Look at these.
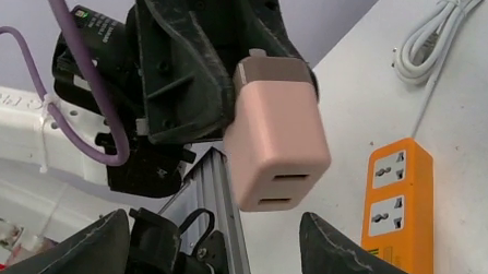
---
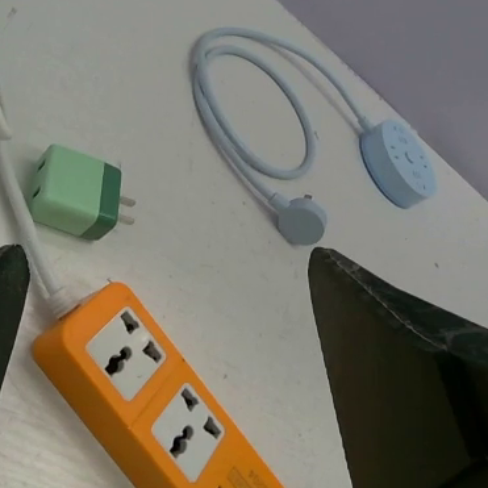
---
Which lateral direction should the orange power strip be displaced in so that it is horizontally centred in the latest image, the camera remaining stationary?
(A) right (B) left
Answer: A
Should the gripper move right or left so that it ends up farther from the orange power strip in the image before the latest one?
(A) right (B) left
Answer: B
